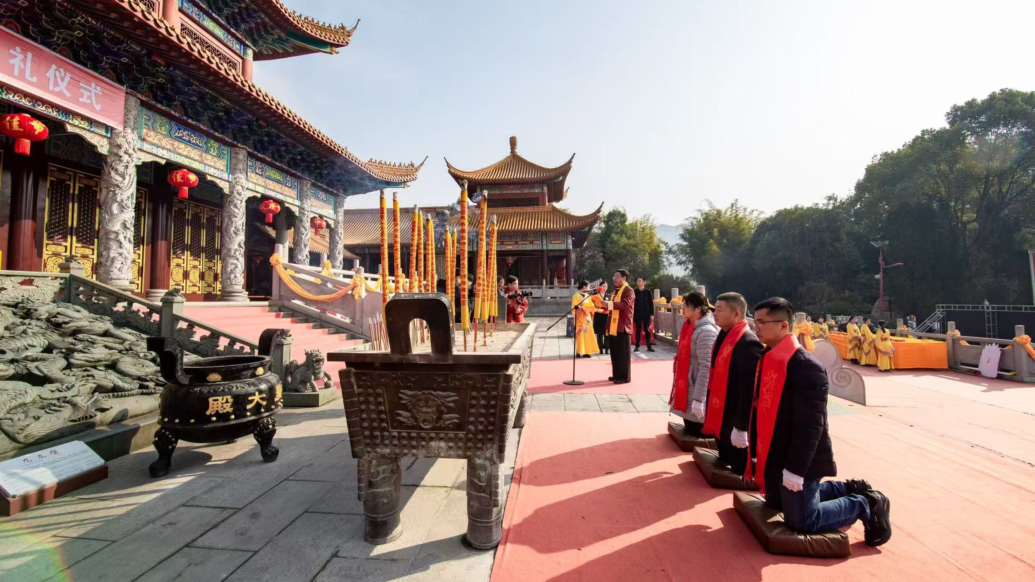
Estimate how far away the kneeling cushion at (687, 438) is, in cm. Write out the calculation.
Opposite edges: (667, 427), (716, 449)
Actual span ≈ 45.2 cm
Span in the image = √((716 - 667)² + (449 - 427)²) = 54 px
Focal length ≈ 430 px
Depth = focal length × actual span / span in the image = 430 × 45.2 / 54 = 359.9 cm
